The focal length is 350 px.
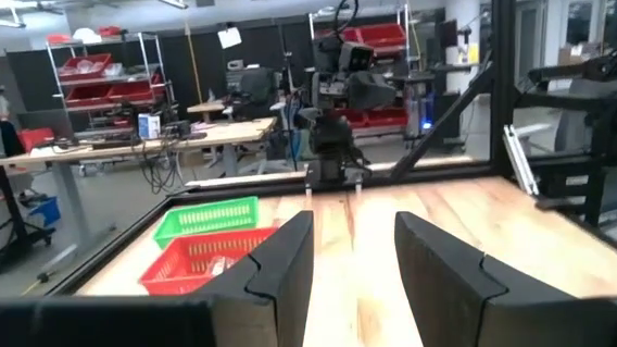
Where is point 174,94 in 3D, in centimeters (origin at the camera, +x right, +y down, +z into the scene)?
(-190.2, -113.0, 506.1)

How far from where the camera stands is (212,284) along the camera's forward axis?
2.59 inches

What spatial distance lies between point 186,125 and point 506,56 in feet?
6.380

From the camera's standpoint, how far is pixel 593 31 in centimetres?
423.0

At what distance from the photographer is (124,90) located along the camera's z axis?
4878 mm

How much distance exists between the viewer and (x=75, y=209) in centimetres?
264.3

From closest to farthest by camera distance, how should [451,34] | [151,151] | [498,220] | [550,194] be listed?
1. [498,220]
2. [550,194]
3. [151,151]
4. [451,34]

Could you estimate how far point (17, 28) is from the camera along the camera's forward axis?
4.799 m

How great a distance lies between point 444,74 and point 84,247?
12.853 ft

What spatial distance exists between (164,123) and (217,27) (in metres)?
2.906

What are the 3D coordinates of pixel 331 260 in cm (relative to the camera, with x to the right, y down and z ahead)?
(3.3, 12.2, 49.6)

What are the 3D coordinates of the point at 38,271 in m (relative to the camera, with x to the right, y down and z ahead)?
(-1.826, 0.661, 2.454)

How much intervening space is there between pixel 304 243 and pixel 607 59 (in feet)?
2.815

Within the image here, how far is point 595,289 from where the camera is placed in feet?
1.193

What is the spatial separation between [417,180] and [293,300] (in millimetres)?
718

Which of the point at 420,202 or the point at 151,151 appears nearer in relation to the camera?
the point at 420,202

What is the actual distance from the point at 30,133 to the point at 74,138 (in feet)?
0.798

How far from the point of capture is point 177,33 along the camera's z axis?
4.845 meters

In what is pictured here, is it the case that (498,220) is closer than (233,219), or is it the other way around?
(498,220)

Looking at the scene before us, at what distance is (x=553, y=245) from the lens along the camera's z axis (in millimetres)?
456

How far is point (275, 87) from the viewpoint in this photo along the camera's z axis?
11.786 feet

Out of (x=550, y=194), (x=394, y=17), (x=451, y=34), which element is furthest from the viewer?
(x=394, y=17)

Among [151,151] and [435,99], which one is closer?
[151,151]
